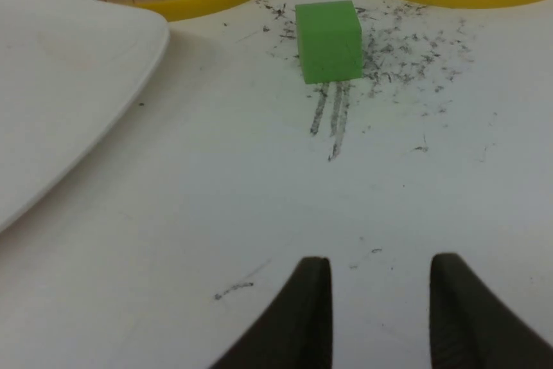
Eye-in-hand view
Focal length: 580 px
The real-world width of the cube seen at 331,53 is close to 36 millimetres.
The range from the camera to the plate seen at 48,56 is 356 millimetres.
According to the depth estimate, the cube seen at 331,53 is 333 millimetres from the camera.
